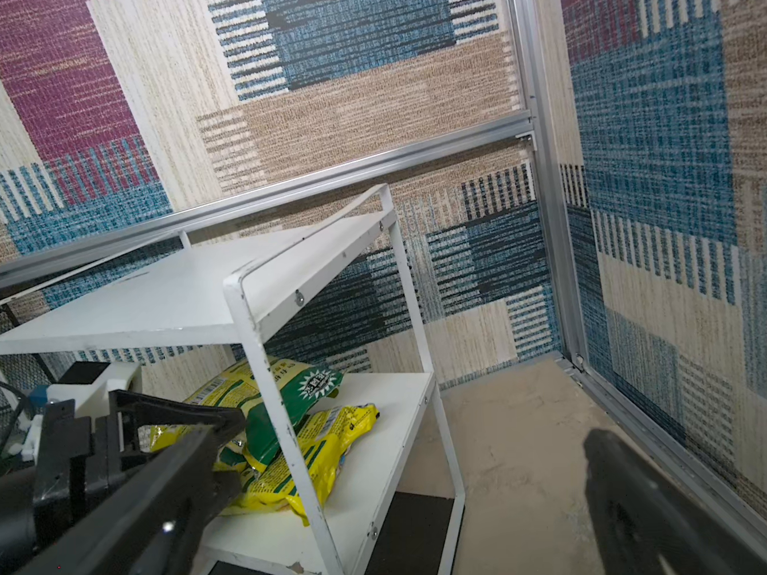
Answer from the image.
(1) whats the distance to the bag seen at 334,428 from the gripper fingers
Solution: 25.4 cm
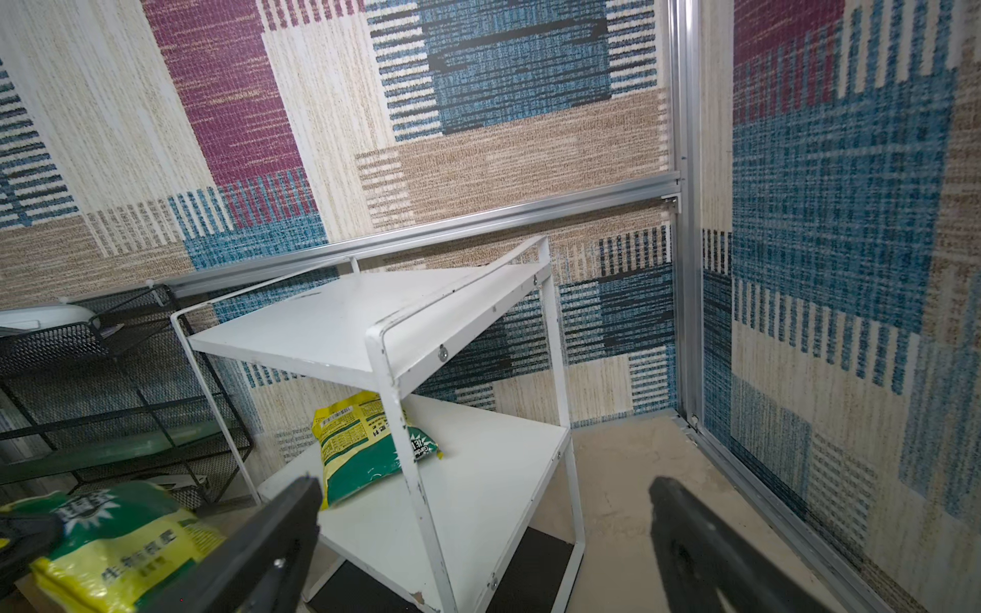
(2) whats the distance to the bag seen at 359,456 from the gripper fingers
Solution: 31.7 cm
